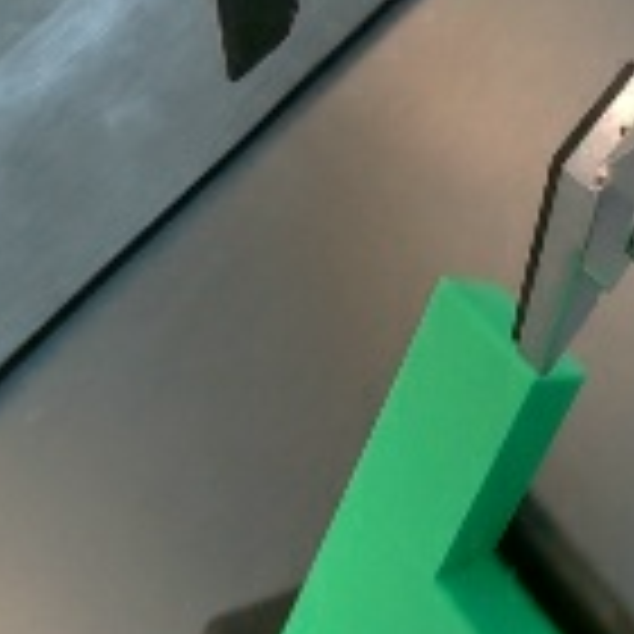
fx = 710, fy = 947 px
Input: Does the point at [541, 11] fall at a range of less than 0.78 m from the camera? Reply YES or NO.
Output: YES.
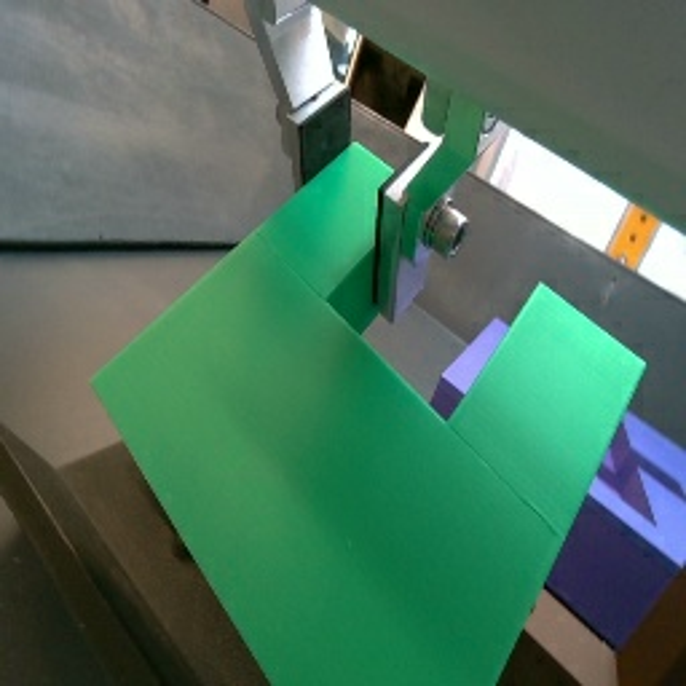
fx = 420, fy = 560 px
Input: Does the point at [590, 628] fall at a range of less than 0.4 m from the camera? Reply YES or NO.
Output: YES.
